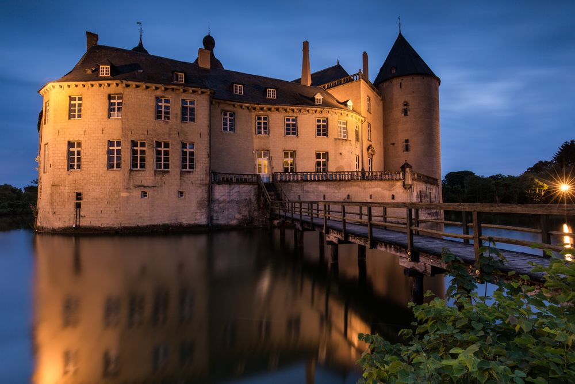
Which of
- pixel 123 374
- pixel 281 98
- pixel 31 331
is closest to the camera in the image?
pixel 123 374

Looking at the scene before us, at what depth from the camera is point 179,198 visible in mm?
21672

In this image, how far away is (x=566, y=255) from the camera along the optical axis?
3.45 meters

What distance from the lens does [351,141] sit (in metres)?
30.3

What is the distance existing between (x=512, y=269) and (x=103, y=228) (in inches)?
879

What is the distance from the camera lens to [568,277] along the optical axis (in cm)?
254

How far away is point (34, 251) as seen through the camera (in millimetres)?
14789

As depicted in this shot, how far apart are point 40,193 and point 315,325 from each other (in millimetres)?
24132

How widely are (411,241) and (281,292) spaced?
13.4 feet

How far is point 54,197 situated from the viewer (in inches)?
799

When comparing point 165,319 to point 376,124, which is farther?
point 376,124

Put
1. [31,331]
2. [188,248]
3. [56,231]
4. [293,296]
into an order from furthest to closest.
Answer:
[56,231], [188,248], [293,296], [31,331]

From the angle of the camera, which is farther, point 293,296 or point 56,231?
point 56,231

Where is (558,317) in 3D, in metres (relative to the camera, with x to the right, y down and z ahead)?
(2.15, 1.00, 2.34)

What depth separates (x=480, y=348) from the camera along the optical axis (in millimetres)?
2379

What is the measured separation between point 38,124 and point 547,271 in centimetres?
3791

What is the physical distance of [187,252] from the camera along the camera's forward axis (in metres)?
14.0

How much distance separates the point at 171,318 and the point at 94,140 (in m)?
18.7

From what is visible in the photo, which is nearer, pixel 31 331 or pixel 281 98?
pixel 31 331

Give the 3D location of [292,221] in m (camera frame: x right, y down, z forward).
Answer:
(0.29, 1.55, 15.60)

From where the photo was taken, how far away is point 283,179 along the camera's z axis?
81.6 ft

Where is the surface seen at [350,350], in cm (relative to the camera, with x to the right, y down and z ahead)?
(117, 296, 550)

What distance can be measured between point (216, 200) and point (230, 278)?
526 inches
